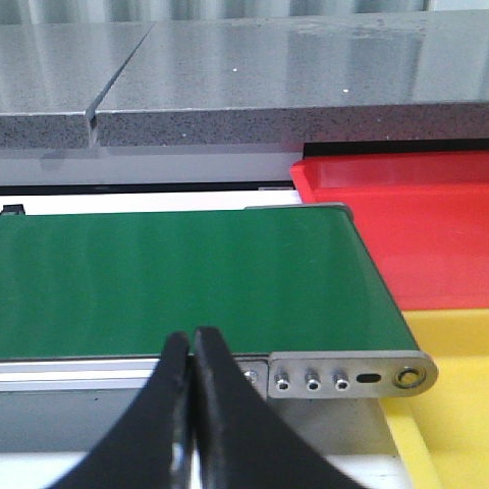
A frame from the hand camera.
Query: If the gripper were to line up with the yellow tray at (454,432), would it shift left or right?
Result: right
Query: Teleop check — nudging the hand 20 cm forward, would it still be short of the yellow tray at (454,432)?
Result: no
Query: Up or down from the gripper's aim in the wrist cam: how far to the yellow tray at (454,432) (centimetres)?
Result: 13.5 down
